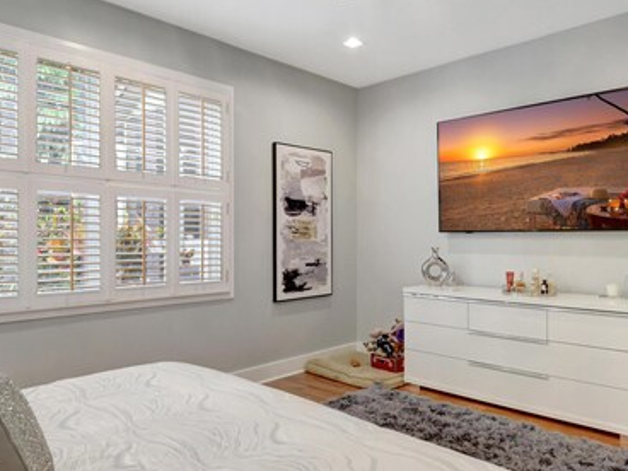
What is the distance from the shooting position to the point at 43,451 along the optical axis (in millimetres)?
1179

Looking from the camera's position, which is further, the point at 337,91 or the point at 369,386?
the point at 337,91

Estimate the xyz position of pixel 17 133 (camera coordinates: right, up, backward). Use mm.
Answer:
(-1669, 577, -2847)

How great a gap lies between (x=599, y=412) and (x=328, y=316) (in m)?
2.43

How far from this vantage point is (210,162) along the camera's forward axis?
3.75 m

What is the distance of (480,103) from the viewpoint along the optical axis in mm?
4003

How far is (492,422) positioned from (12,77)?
353cm

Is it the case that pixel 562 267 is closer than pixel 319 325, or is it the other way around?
pixel 562 267

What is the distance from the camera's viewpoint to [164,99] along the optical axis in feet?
11.5

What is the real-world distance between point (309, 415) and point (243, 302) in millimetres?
2403

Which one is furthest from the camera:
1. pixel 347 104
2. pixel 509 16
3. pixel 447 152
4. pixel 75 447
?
pixel 347 104

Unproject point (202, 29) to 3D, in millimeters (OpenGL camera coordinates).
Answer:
(-815, 1519, -3619)

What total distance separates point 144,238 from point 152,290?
372 millimetres

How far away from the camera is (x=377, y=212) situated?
4.80 m

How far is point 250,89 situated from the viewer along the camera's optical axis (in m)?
4.03

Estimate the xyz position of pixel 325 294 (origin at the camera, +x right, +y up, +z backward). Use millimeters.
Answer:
(118, -562, -4628)

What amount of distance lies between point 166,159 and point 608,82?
3.18 metres

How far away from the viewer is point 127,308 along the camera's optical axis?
3.34 meters

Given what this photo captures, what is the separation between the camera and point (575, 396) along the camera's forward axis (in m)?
2.99

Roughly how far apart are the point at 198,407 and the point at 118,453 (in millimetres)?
374

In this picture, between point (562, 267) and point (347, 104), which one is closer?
point (562, 267)

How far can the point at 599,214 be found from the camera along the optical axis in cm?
329

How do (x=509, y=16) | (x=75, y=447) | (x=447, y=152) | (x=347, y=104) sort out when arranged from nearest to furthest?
(x=75, y=447)
(x=509, y=16)
(x=447, y=152)
(x=347, y=104)
